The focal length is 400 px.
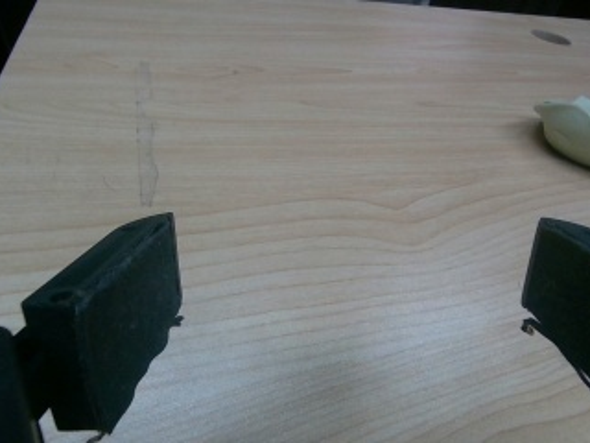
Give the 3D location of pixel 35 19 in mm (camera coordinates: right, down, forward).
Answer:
(-205, -160, 327)

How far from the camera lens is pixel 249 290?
159 millimetres

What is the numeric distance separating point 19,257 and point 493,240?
0.209m

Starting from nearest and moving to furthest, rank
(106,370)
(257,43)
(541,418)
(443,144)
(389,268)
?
(106,370) < (541,418) < (389,268) < (443,144) < (257,43)

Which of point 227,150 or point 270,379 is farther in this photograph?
point 227,150

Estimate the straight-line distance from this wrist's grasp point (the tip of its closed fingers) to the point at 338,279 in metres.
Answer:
0.057

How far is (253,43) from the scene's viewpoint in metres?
0.347

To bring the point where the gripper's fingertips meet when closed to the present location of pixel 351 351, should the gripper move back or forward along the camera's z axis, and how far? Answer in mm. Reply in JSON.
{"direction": "forward", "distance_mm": 31}

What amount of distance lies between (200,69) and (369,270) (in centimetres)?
20.9

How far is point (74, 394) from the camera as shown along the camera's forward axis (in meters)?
0.064

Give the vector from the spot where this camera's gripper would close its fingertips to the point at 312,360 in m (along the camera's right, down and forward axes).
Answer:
(-0.009, 0.041, 0.027)

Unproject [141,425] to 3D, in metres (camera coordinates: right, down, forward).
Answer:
(-0.045, 0.060, 0.120)

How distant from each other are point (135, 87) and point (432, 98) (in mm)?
216

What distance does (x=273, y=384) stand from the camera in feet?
0.434

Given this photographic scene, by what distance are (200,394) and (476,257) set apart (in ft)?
0.444

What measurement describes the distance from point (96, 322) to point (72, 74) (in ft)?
0.847

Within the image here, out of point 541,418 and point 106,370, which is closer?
point 106,370

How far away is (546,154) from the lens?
0.267m

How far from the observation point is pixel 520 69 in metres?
0.389

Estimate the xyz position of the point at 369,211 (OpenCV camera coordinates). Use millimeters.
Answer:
(38, -5, 201)

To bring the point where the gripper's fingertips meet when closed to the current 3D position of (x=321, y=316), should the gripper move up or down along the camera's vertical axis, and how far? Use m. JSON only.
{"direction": "down", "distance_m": 0.029}

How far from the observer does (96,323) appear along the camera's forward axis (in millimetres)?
65

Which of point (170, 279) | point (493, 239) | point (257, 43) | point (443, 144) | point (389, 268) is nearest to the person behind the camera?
point (170, 279)

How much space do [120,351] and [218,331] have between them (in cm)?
7.5

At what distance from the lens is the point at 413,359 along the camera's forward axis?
0.473 feet

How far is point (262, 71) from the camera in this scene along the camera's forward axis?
0.307 metres

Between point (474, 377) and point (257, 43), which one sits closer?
point (474, 377)
